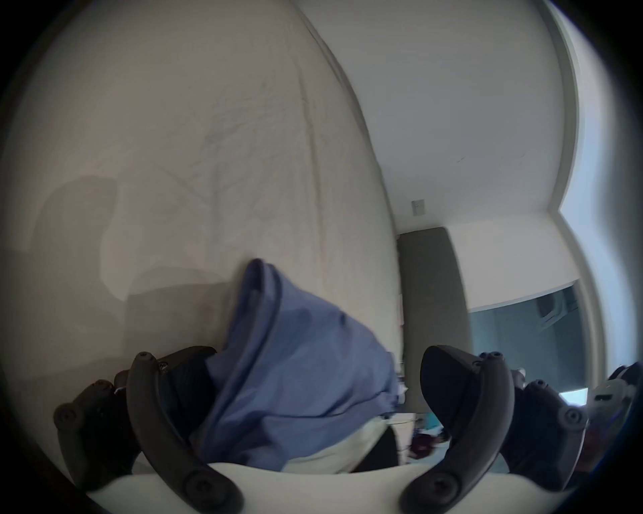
* **shallower of the surface at (366,188) and the surface at (334,241):** the surface at (334,241)
* **shallower of the surface at (169,156) and the surface at (320,251):** the surface at (169,156)
* **shallower of the surface at (449,313) and the surface at (340,223):** the surface at (340,223)
* **direct distance the surface at (449,313)–the surface at (366,188):** 108.5 cm
* **depth of the surface at (227,257):** 10.2 cm
